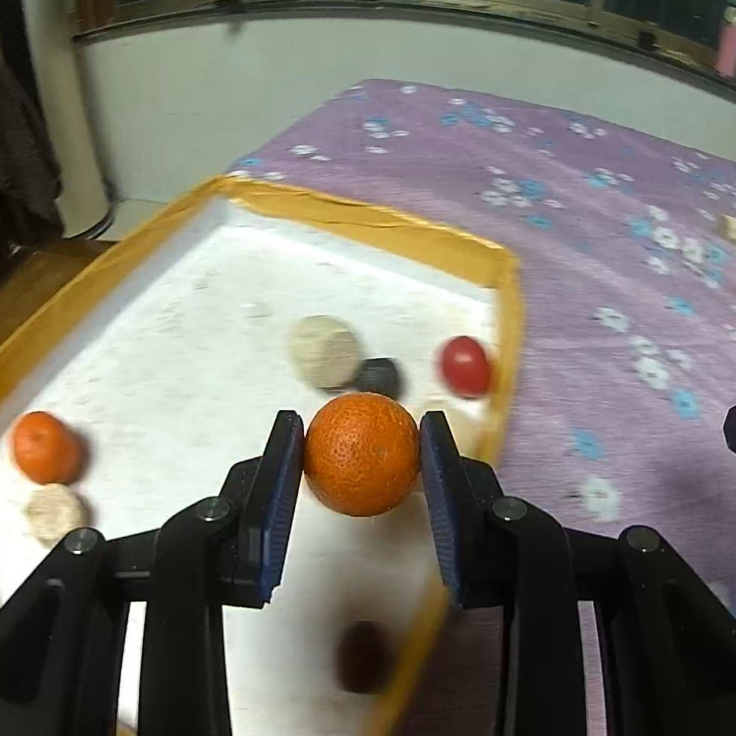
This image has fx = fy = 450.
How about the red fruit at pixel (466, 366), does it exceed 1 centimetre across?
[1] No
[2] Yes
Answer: [2] Yes
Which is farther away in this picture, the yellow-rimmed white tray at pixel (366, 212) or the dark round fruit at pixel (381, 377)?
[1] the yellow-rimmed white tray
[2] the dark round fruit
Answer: [1] the yellow-rimmed white tray
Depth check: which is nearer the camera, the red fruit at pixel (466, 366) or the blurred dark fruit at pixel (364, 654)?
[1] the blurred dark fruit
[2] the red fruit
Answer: [1] the blurred dark fruit
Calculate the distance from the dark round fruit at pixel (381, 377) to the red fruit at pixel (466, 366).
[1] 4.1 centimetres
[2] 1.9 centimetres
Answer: [1] 4.1 centimetres
